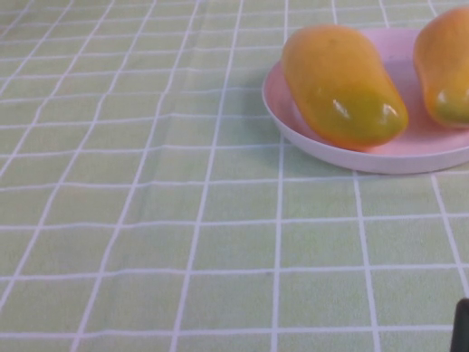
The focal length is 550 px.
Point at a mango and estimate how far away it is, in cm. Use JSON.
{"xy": [342, 90], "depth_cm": 33.7}
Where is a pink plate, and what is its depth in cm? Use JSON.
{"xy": [429, 147], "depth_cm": 36.8}
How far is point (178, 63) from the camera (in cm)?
49.4
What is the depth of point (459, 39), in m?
0.364
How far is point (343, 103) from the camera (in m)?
0.335
